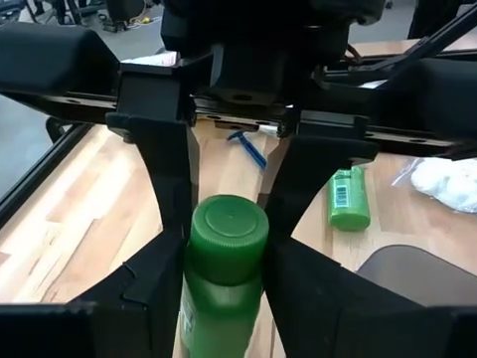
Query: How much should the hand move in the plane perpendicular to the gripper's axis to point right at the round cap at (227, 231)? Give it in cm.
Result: About 0.0 centimetres right and 1.0 centimetres up.
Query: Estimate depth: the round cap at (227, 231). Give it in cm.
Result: Close to 9.2 centimetres.
